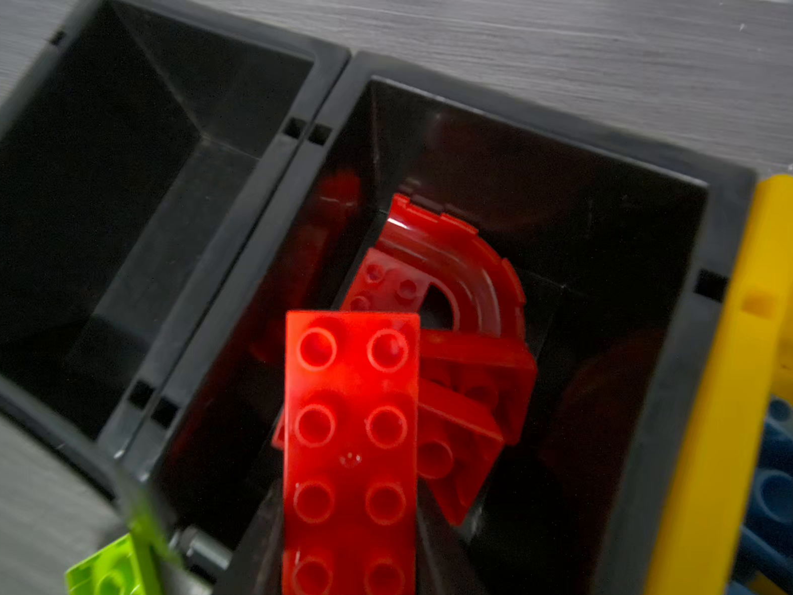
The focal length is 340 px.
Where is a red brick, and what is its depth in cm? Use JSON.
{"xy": [351, 417], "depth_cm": 7.8}
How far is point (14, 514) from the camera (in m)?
0.172
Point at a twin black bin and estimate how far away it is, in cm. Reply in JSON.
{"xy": [180, 36], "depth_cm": 14.0}
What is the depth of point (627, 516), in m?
0.073
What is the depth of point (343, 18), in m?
0.227
